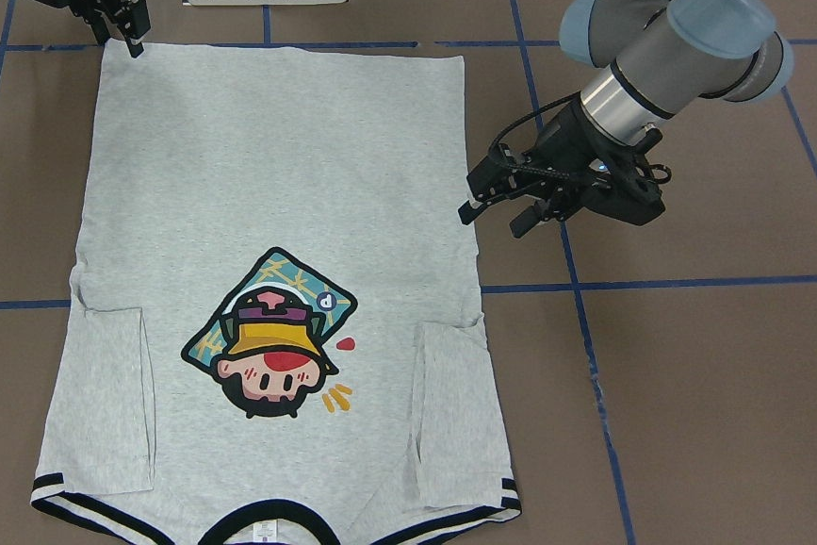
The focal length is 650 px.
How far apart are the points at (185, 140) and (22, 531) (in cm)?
51.5
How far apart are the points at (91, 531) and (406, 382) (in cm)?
39.2
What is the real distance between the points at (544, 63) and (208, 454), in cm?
74.7
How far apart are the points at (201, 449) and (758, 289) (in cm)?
75.4
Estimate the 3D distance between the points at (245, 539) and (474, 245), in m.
0.455
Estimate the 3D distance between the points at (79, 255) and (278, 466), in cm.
36.6
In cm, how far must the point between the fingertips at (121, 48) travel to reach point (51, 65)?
10.7
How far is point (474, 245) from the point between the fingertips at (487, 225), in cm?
12.8
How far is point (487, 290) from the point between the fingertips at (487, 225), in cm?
13.6
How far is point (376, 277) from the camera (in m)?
0.841
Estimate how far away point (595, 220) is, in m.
0.899
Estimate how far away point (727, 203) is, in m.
0.923
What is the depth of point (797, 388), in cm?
81.1
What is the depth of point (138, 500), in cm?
72.5
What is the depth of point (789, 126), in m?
0.976
